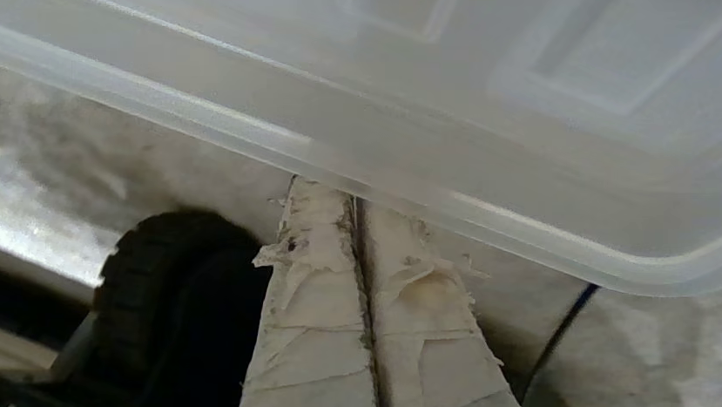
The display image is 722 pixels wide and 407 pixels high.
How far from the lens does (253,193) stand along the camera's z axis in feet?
1.198

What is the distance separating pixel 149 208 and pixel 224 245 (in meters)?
0.102

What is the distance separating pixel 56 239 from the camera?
696mm

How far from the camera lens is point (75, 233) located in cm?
63.5

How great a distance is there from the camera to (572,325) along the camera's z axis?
38.4 cm

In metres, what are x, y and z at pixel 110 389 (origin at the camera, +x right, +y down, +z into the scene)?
(-0.165, 0.122, 0.351)

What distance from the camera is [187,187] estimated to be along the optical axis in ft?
1.299

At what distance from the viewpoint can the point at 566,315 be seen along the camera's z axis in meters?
0.372

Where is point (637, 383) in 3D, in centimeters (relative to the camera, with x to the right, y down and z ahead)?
(20.7, 13.5, 44.1)

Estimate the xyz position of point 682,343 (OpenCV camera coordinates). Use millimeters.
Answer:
(193, 85, 358)

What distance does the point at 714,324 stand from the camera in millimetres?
322

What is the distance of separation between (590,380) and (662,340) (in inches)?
4.84

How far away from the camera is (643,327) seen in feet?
1.161

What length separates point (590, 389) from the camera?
0.487 meters
